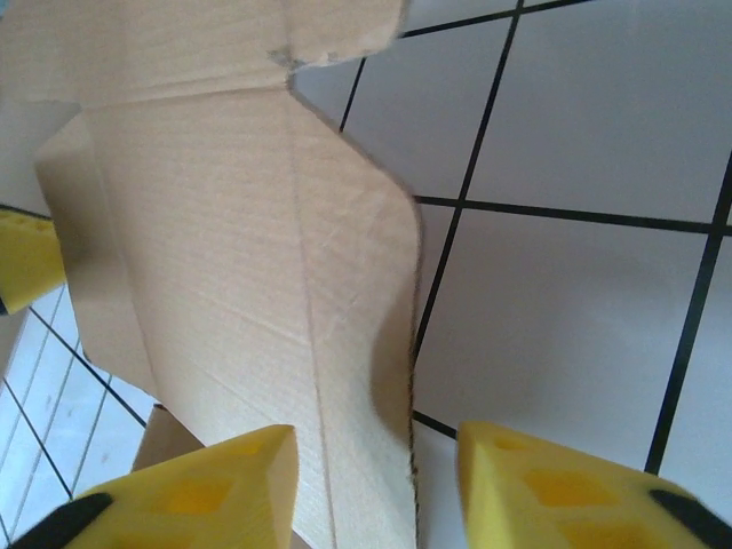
1. Tell me the distance between the camera and the spot at pixel <445, 291>.
Options: 210 millimeters | 131 millimeters
210 millimeters
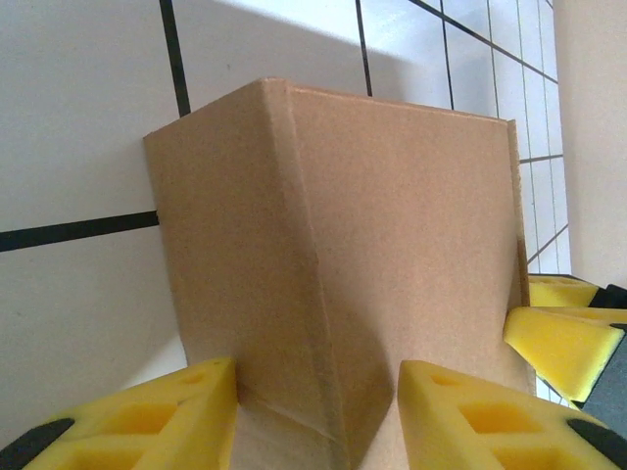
2. Tell me the distance between the camera and the spot at pixel <592, 399>.
Options: 47 millimeters | 84 millimeters | 152 millimeters
152 millimeters
